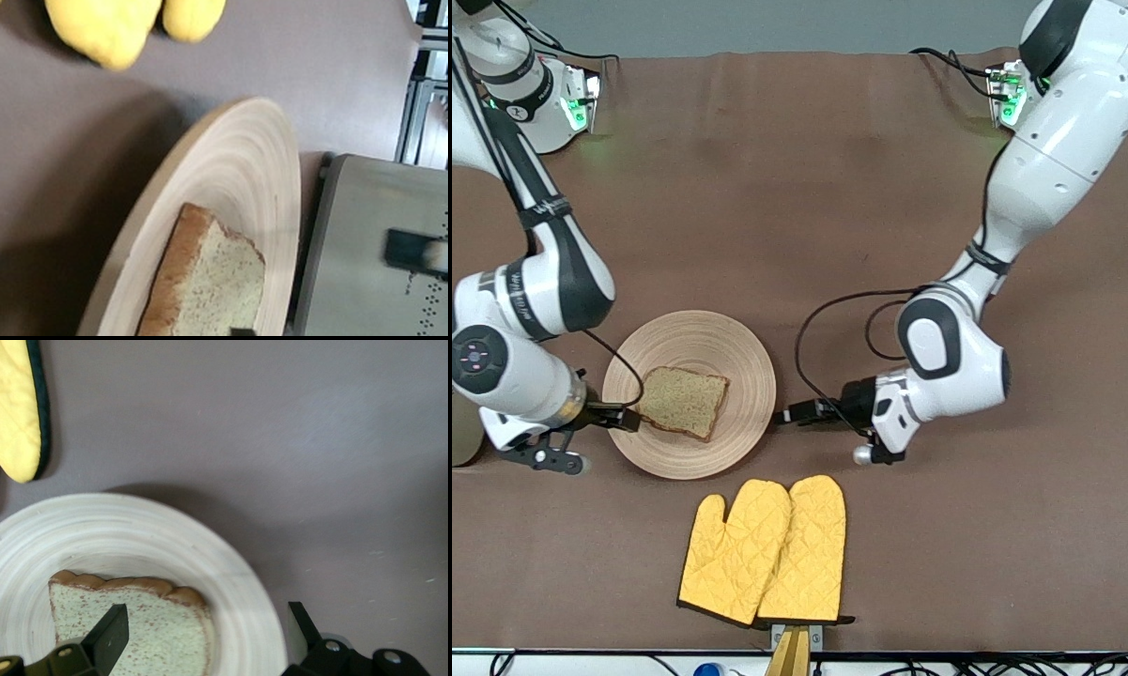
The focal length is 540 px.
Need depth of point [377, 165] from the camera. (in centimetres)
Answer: 63.6cm.
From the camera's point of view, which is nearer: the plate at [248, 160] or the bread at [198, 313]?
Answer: The bread.
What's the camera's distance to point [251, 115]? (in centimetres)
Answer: 26.8cm.
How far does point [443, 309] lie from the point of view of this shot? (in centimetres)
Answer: 58.1cm.
